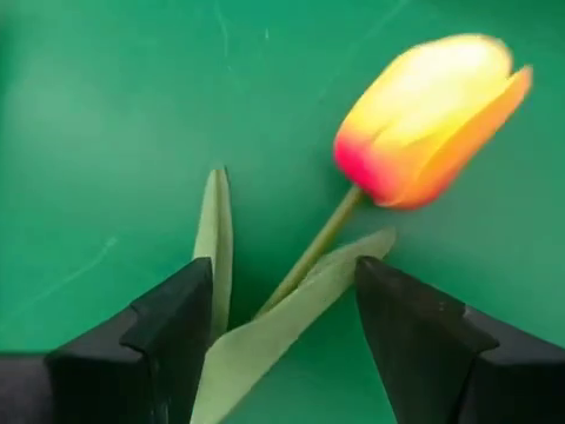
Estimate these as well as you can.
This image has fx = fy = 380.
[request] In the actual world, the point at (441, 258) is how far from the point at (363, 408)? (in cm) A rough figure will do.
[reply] 5 cm
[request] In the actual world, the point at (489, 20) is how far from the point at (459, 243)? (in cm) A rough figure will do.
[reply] 7 cm
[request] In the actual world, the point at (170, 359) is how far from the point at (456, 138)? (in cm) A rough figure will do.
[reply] 7 cm
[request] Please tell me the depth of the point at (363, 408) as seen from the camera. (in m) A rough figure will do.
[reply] 0.12 m
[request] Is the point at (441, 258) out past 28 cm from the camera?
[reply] no
